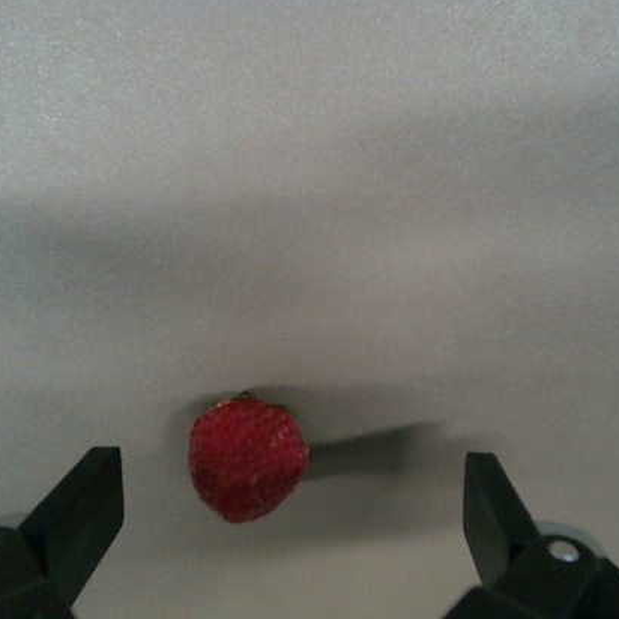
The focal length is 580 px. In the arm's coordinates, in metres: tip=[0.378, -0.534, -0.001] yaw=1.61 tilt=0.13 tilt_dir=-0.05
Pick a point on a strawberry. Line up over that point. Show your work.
Strawberry: pixel (247, 449)
Where the gripper would land: (294, 485)
Gap right in the picture ≈ -0.011 m
Gap up in the picture ≈ 0.018 m
Picture right, in the arm's axes = (cos(yaw), sin(yaw)) = (cos(1.61), sin(1.61)) = (-0.039, 0.999)
Picture up, in the arm's axes = (-sin(yaw), cos(yaw)) = (-0.999, -0.039)
Move = gap right · picture right + gap up · picture up = -0.011 · (-0.039, 0.999) + 0.018 · (-0.999, -0.039) = (-0.018, -0.012) m
New position = tip + move = (0.378, -0.534) + (-0.018, -0.012) = (0.360, -0.546) m
Length of the move = √((-0.018)² + (-0.012)²) = 0.022 m
Lined up already (within 0.02 m)? 0.022 ≥ 0.02, so no
